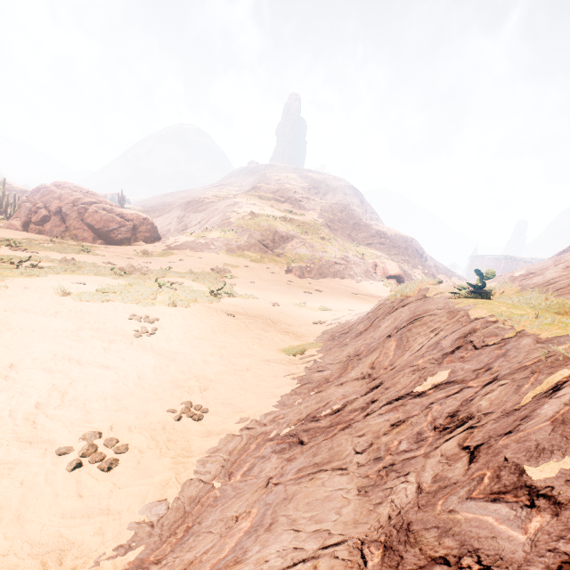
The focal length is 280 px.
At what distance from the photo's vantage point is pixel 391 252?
52781 mm

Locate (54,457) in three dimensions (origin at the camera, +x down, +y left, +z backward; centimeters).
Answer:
(190, 254, -314)

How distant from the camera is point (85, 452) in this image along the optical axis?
3.20 meters

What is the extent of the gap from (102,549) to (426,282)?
6960 mm

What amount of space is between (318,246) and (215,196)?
1349 inches

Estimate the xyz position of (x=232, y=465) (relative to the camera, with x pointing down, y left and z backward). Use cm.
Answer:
(183, 53, -289)

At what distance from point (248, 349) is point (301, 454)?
4.86 metres

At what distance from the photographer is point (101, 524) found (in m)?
2.41

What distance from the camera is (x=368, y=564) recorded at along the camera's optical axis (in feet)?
3.84

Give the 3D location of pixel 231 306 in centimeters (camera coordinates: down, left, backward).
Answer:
(88, 218, -1155)

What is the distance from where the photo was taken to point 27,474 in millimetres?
2873

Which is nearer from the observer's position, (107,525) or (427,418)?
(427,418)

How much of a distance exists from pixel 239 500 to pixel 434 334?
2965 millimetres

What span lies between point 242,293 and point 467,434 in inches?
535

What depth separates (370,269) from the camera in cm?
3544

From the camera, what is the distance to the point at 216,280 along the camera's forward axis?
1686 cm

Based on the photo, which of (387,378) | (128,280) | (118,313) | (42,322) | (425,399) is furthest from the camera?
(128,280)

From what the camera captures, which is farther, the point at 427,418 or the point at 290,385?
the point at 290,385

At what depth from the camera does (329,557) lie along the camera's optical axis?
130 centimetres

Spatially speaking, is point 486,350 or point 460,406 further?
point 486,350

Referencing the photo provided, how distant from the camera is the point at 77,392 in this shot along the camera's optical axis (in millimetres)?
4328

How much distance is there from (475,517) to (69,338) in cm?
728

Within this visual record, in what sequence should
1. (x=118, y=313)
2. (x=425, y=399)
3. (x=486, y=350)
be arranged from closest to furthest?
(x=425, y=399)
(x=486, y=350)
(x=118, y=313)
